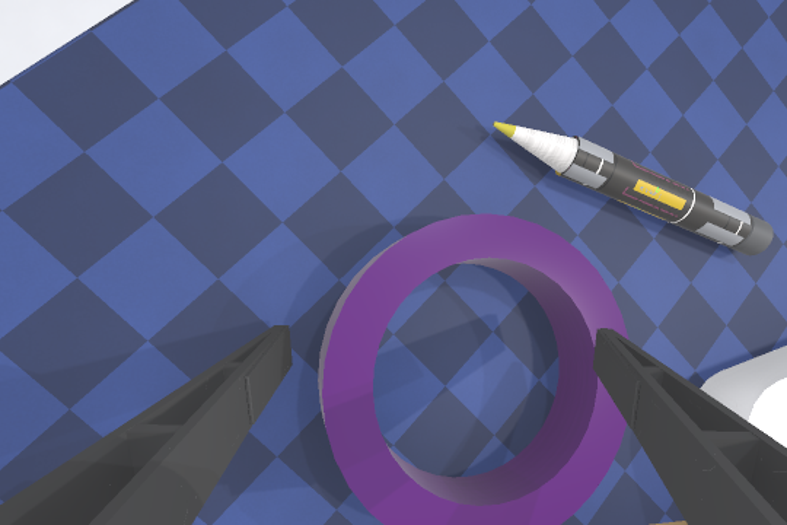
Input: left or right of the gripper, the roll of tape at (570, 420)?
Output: right
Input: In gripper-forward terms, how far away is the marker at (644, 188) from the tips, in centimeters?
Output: about 5 centimeters
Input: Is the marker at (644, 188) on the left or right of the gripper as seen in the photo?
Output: right
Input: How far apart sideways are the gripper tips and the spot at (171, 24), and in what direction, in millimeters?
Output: 87 millimeters left
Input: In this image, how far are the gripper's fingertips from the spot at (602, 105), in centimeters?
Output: about 13 centimeters
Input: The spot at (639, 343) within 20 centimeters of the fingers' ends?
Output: yes
